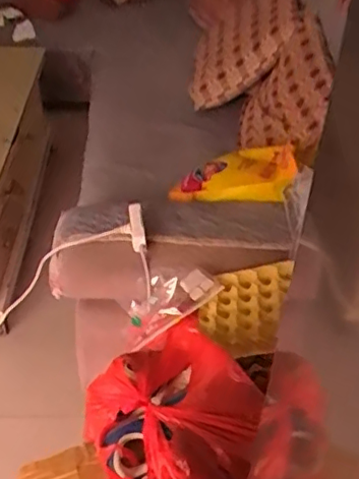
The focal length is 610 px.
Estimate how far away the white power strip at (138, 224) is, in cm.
142.8
